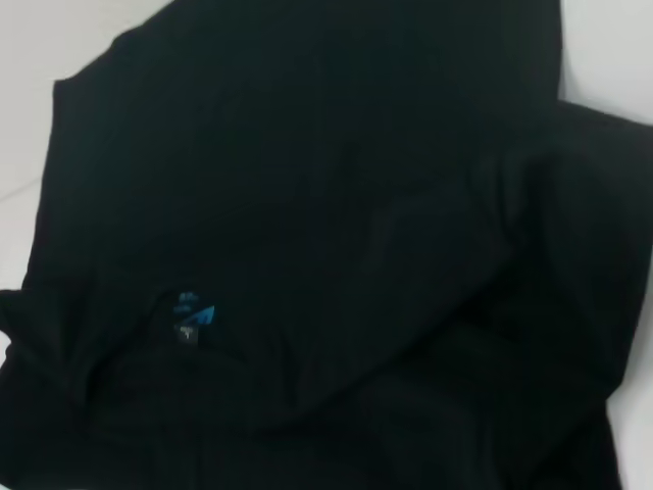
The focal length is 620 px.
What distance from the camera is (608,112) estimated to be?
0.914ft

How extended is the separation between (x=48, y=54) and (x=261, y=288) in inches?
20.45

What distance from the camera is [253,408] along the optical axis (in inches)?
14.31

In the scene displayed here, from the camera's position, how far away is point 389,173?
0.349 metres

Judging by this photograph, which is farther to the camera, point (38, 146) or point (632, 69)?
point (38, 146)

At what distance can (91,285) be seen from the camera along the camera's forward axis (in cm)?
52.4

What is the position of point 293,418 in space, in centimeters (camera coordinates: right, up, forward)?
(-2.2, -9.5, 34.3)

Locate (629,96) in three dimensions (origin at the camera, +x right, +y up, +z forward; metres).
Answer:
(0.130, 0.066, 0.274)

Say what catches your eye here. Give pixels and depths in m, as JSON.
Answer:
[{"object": "black shirt", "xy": [327, 224], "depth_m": 0.368}, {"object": "label", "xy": [195, 315], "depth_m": 0.423}]

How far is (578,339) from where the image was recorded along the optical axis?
0.259 meters

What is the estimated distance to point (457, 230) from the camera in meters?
0.306

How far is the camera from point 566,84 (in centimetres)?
29.5

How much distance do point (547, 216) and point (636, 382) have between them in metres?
0.079

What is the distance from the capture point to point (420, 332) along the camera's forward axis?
0.305 m

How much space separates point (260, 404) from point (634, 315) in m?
0.207

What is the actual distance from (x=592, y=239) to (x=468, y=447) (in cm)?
10.4

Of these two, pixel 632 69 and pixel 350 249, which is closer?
pixel 632 69

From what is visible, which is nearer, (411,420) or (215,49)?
(411,420)
